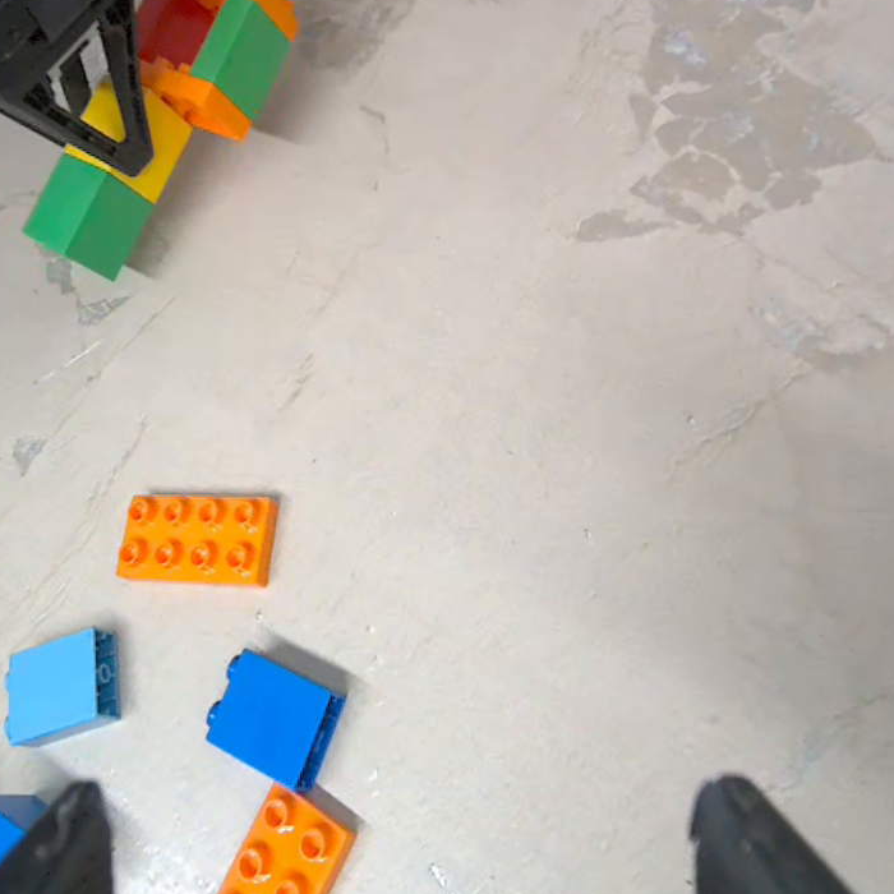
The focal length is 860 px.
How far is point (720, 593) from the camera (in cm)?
29.0
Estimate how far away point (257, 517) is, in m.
0.343
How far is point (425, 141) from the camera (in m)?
0.408
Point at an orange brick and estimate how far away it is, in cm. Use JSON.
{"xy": [294, 851], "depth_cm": 28.9}
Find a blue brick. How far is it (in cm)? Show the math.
Pixel: (277, 713)
Edge pixels: (224, 696), (327, 747)
Size in pixels = sqrt((327 - 224)^2 + (747 - 696)^2) = 115 px
Real size: about 4.2 cm
Depth = focal length * real size / size in pixels = 860 * 4.2 / 115 = 31.4 cm
